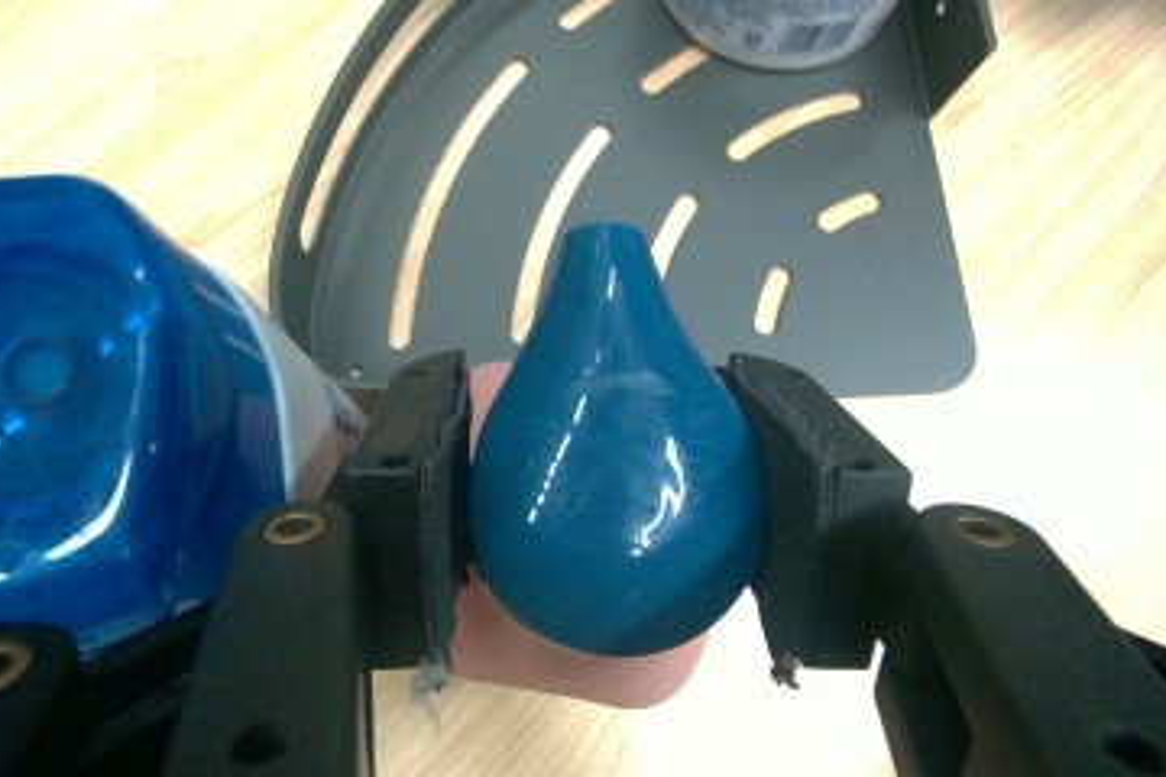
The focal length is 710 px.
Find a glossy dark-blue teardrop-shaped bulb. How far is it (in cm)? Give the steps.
Position in the image: (620, 477)
Opposite edges: (470, 524), (722, 384)
Apparent size = √((722 − 470)² + (524 − 384)²) = 288 px
Real size ≈ 3.8 cm
Distance = focal length × real size / apparent size = 710 × 3.8 / 288 = 9.4 cm
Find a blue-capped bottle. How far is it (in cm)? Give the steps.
Position in the image: (89, 412)
Opposite edges: (103, 189), (103, 645)
Apparent size = 645 − 189 = 456 px
Real size ≈ 3.9 cm
Distance = focal length × real size / apparent size = 710 × 3.9 / 456 = 6.1 cm
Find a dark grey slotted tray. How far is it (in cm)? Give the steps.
Position in the image: (872, 328)
Opposite edges: (290, 189), (944, 198)
Apparent size = √((944 − 290)² + (198 − 189)²) = 654 px
Real size ≈ 22.1 cm
Distance = focal length × real size / apparent size = 710 × 22.1 / 654 = 24.0 cm
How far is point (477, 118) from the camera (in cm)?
25.4
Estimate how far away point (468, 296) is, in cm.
23.7
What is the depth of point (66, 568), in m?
0.06
